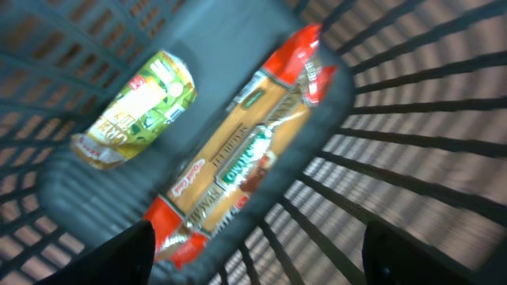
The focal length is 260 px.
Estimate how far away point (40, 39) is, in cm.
16.9
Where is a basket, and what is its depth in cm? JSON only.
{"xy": [391, 161], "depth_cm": 20.7}
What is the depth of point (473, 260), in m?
0.120
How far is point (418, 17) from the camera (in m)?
0.203
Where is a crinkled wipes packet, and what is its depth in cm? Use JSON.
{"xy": [157, 95], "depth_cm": 26.0}
